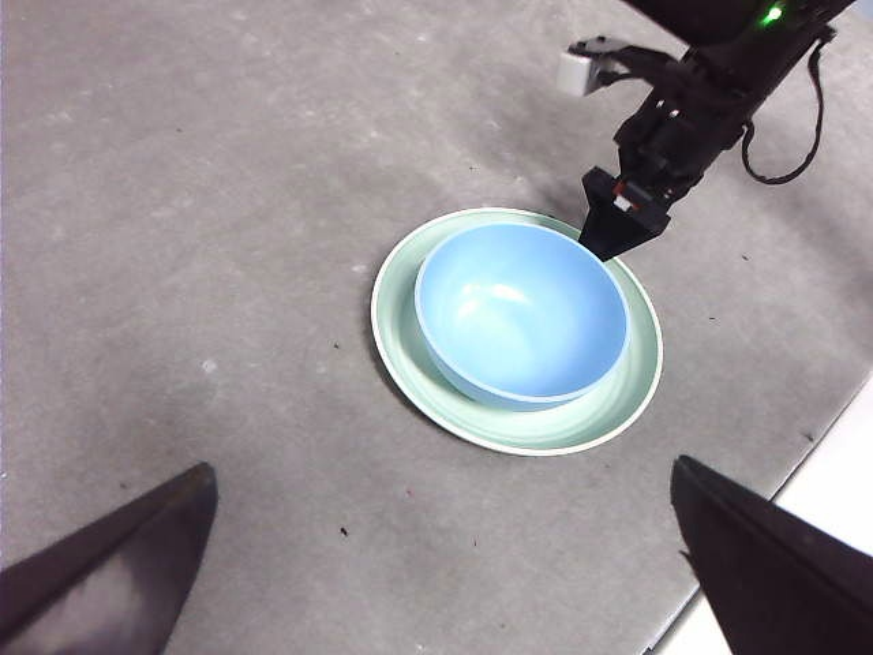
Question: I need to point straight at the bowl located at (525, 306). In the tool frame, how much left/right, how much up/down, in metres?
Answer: 0.057 metres right, then 0.073 metres down.

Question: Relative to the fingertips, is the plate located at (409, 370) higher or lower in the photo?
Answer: Higher.

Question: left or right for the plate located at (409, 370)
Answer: Left.

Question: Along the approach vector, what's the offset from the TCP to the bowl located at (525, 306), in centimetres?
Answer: 32.6 centimetres.

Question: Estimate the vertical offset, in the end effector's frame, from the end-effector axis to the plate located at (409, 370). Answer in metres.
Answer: 0.095 metres down.

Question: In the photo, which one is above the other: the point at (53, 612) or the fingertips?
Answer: The fingertips.

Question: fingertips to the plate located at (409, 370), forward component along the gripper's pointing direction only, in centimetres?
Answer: 26.1 centimetres.

